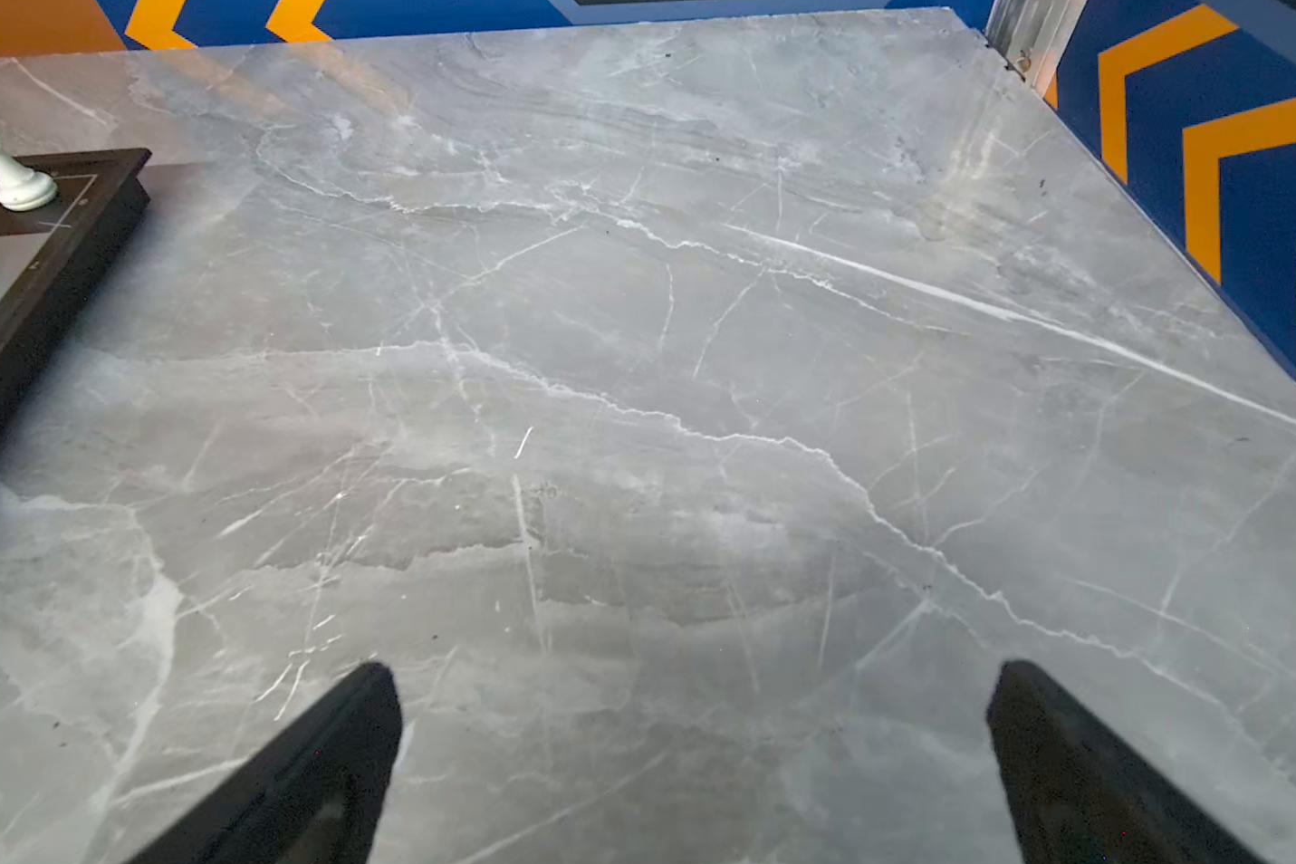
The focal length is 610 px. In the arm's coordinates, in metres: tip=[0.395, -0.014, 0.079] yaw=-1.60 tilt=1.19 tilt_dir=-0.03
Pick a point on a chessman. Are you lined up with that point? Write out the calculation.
Chessman: at (27, 186)
Where the gripper would land, going straight down: (685, 773)
Gap right in the picture ≈ -0.258 m
Gap up in the picture ≈ 0.179 m
Picture right, in the arm's axes = (cos(yaw), sin(yaw)) = (cos(-1.60), sin(-1.60)) = (-0.029, -1.000)
Picture up, in the arm's axes = (-sin(yaw), cos(yaw)) = (1.000, -0.029)
Move = gap right × picture right + gap up × picture up = -0.258 × (-0.029, -1.000) + 0.179 × (1.000, -0.029) = (0.186, 0.253) m
Target = tip + move = (0.395, -0.014) + (0.186, 0.253) = (0.581, 0.239) m
Distance to move = √(0.186² + 0.253²) = 0.314 m
Lined up (within 0.02 m)? 0.314 ≥ 0.02, so no
